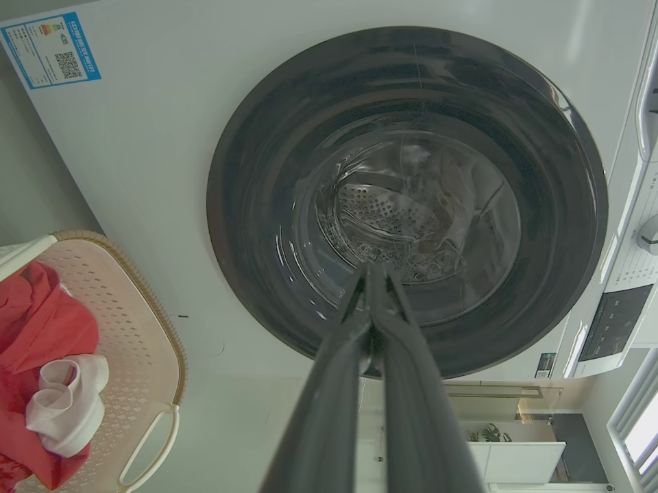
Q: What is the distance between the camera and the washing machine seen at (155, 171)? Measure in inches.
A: 17.3 in
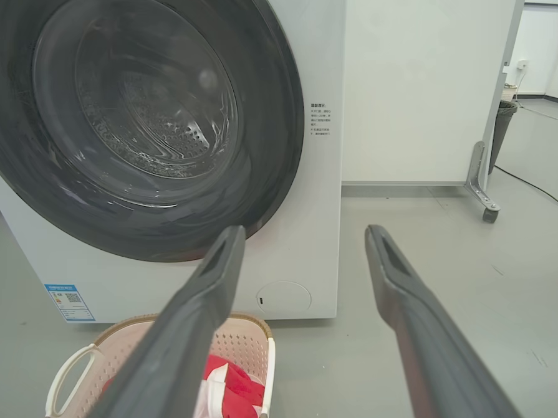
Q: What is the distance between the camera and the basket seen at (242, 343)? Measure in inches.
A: 20.8 in
